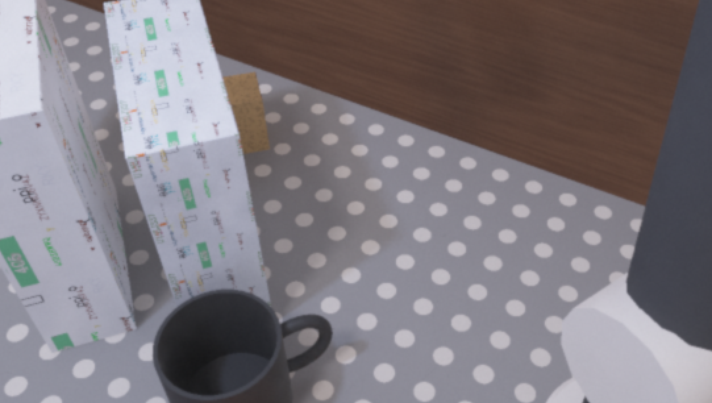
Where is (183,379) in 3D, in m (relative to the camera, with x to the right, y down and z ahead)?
(-0.125, 0.129, 0.566)

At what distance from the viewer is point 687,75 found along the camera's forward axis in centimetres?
28.7

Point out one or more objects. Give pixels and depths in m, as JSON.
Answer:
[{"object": "mug", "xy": [227, 360], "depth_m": 0.588}, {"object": "box", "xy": [26, 157], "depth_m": 0.464}]

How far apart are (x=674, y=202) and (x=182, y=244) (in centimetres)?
32.2

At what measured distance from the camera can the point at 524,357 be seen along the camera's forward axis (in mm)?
584

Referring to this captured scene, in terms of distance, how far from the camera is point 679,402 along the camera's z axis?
35.2cm

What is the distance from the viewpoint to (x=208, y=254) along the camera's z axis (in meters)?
0.530

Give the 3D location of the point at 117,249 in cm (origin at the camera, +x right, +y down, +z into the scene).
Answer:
(-18.9, 3.8, 62.1)

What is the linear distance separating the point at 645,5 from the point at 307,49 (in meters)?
0.530

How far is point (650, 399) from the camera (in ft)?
1.216

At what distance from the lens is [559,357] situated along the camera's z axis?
58.3cm

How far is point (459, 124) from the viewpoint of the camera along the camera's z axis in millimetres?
1121

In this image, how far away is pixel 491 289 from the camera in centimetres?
62.8
